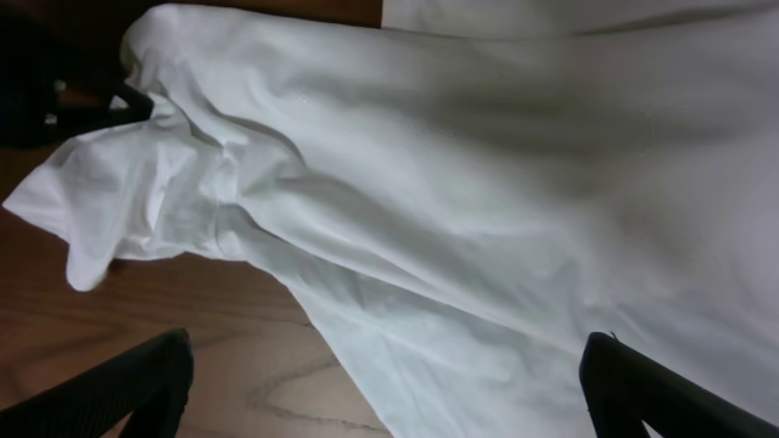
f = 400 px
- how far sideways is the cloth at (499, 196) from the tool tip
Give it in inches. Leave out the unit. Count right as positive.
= 3
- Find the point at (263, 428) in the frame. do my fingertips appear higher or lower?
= higher
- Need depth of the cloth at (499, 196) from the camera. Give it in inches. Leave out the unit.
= 10
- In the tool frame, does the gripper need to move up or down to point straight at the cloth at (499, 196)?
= down
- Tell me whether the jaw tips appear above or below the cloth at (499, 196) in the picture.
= below
